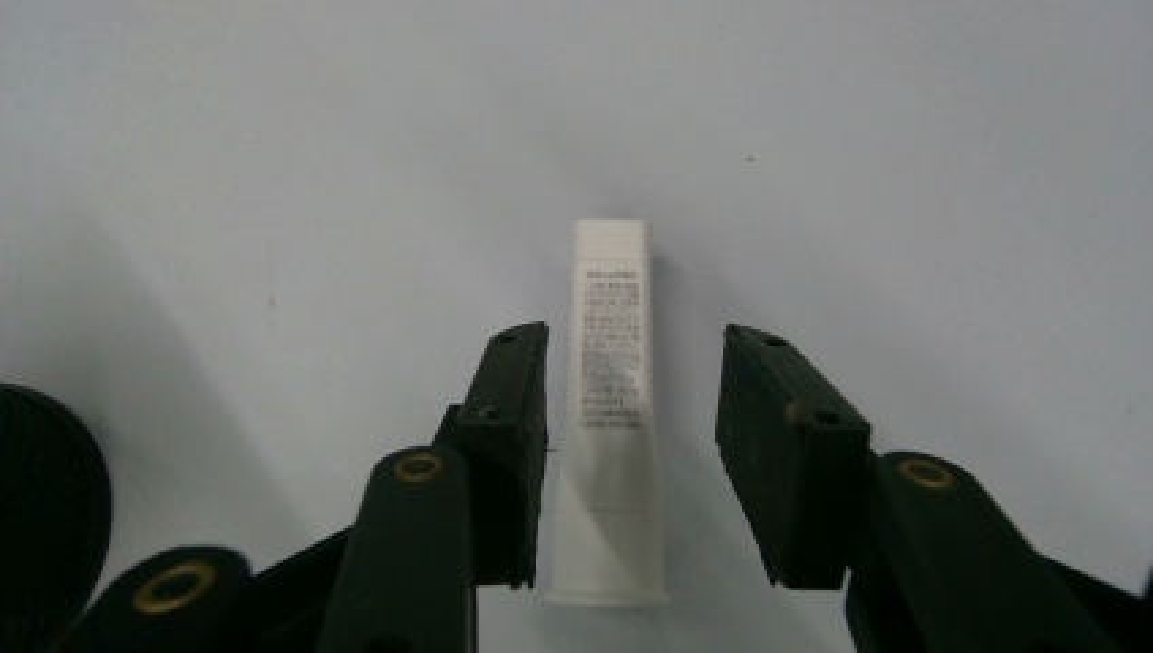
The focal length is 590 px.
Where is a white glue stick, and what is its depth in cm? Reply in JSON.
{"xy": [607, 548], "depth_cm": 12.1}
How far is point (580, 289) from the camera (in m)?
0.14
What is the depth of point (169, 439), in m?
0.15
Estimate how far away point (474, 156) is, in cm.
17.8
